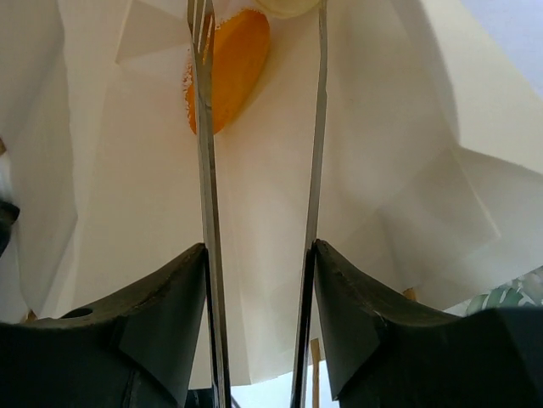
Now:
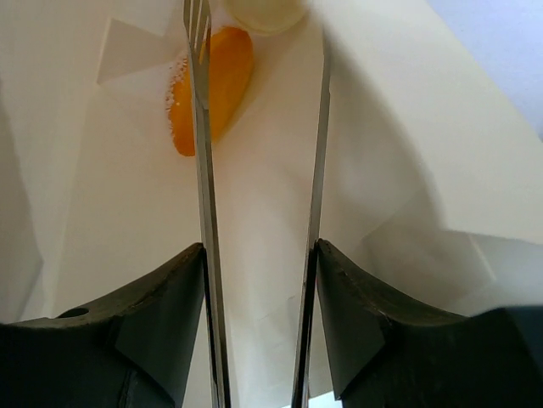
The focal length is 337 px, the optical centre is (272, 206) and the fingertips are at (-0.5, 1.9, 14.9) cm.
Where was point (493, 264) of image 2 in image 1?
[497, 222]
